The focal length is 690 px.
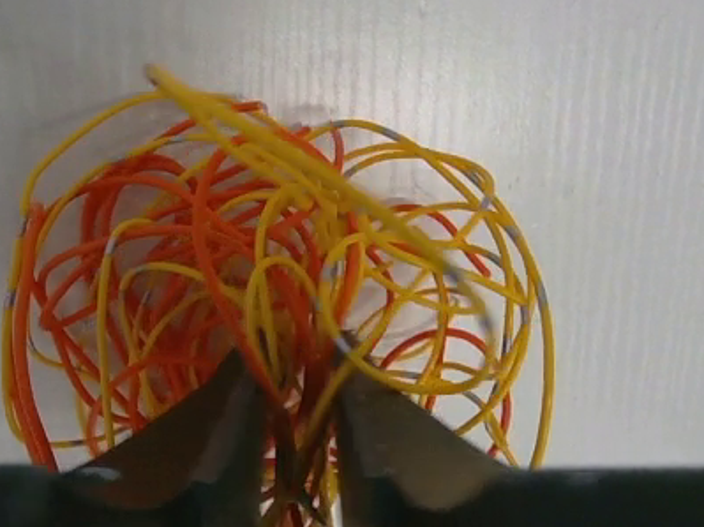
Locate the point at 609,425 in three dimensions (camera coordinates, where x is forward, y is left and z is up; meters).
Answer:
(0.200, -0.073, -0.047)

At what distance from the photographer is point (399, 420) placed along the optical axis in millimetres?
92

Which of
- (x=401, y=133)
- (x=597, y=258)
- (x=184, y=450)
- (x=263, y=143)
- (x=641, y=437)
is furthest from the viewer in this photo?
(x=641, y=437)

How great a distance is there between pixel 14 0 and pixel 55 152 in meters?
0.03

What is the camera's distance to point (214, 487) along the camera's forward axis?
0.218 feet

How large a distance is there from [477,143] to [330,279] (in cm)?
5.8

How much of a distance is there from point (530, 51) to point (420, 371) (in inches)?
3.17

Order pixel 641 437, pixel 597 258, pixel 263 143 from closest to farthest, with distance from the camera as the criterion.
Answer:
1. pixel 263 143
2. pixel 597 258
3. pixel 641 437

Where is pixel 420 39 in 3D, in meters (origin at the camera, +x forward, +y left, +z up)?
(0.156, -0.015, 0.050)

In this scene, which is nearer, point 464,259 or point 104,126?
point 104,126

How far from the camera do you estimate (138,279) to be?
0.488ft

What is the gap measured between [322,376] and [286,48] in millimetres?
72

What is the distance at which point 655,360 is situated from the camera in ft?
0.65

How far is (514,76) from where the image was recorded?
16.4 cm

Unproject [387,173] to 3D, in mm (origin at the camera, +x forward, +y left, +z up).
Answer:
(163, -7, 21)

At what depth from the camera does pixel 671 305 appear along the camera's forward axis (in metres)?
0.20

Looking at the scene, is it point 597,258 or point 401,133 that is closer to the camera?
point 401,133

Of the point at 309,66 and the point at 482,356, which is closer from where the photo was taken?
the point at 309,66

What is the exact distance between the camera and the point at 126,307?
14.6cm

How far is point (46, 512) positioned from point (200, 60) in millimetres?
128

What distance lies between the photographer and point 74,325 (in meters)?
0.15

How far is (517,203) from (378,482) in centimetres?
11.7

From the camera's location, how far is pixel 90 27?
137 mm
